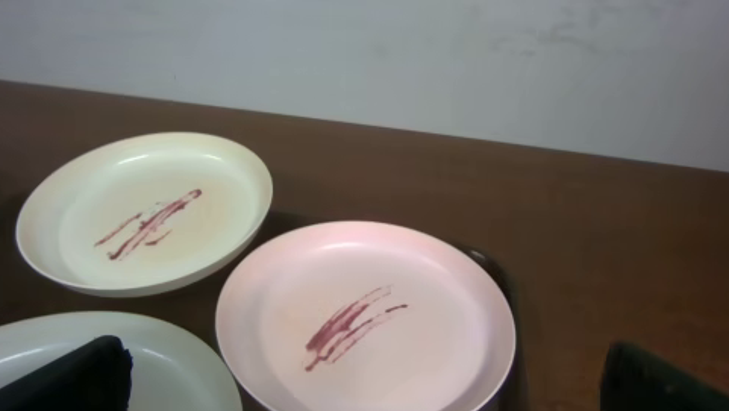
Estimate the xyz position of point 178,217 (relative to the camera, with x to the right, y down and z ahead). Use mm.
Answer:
(-150, 9, 395)

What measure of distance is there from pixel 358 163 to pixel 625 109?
1.080 ft

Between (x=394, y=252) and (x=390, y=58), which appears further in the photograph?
(x=390, y=58)

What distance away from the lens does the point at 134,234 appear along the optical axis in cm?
37.8

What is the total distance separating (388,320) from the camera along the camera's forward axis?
333mm

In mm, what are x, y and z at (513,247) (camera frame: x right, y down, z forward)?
(128, 36, 427)

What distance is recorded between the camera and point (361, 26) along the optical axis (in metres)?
0.570

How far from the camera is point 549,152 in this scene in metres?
0.608

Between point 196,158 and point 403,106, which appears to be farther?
point 403,106

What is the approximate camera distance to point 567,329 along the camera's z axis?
1.139 feet

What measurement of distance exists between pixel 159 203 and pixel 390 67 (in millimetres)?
320

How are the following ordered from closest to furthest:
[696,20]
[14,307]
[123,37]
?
[14,307] → [696,20] → [123,37]

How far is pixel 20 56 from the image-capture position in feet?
2.127

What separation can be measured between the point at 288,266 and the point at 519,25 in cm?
38.7

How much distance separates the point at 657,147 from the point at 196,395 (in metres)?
0.587

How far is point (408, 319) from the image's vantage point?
1.100 ft

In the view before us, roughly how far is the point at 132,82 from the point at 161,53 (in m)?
0.063

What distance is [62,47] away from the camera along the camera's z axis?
63.3cm

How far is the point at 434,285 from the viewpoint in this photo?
0.362m

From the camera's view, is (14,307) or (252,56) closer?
(14,307)

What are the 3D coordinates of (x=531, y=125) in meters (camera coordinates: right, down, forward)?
(0.207, -0.100, 0.606)

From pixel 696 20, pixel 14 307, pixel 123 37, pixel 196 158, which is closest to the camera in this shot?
pixel 14 307

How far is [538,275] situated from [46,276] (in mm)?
356
